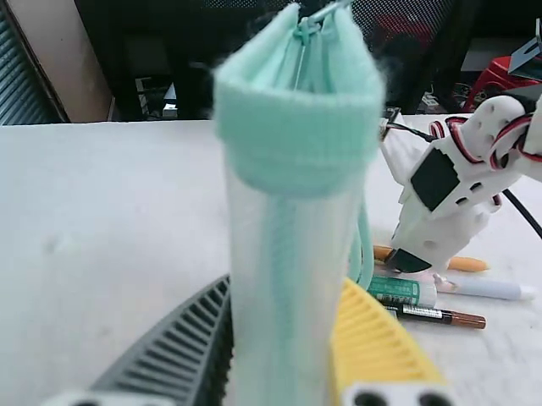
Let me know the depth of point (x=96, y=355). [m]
Approximately 0.260m.
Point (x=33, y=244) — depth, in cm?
Approximately 33.1cm.
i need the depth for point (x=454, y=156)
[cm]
Approximately 22.3cm.
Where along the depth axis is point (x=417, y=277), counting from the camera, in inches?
Approximately 12.2in.
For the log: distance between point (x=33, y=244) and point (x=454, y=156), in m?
Approximately 0.335m.
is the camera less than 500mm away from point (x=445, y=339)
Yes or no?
Yes.
